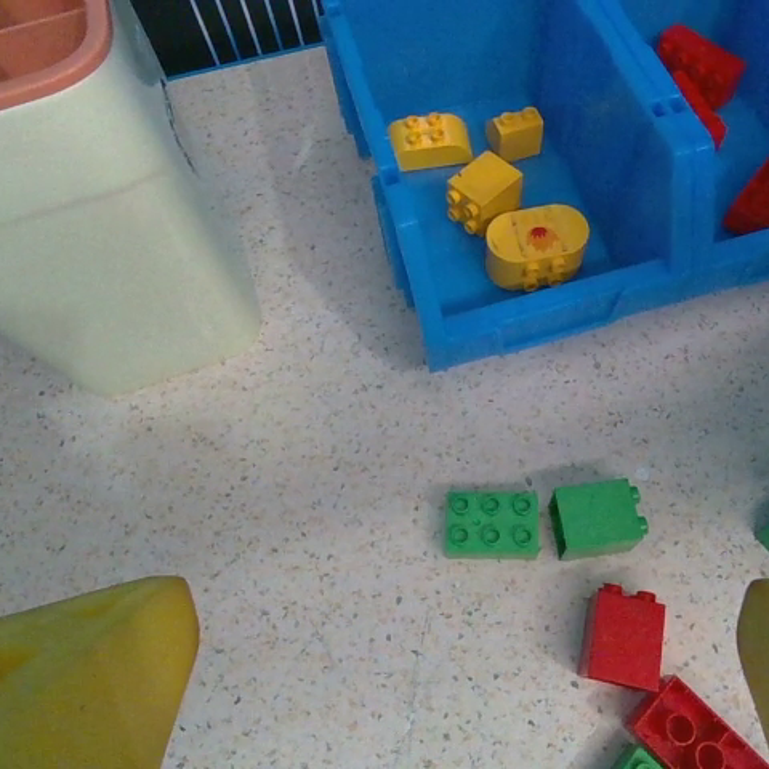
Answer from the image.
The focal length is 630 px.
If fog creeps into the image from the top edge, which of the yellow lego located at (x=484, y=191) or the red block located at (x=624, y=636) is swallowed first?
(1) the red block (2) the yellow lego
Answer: 2
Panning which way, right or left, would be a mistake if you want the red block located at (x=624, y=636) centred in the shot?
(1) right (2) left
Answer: 2
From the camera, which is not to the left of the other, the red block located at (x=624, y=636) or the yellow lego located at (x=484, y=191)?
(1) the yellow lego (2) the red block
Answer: 2
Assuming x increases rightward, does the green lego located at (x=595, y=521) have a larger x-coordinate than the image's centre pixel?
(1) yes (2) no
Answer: 1
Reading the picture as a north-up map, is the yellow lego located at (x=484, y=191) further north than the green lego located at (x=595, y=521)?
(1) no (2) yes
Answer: 2
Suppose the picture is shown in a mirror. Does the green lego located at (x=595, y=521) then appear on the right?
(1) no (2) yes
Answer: 1
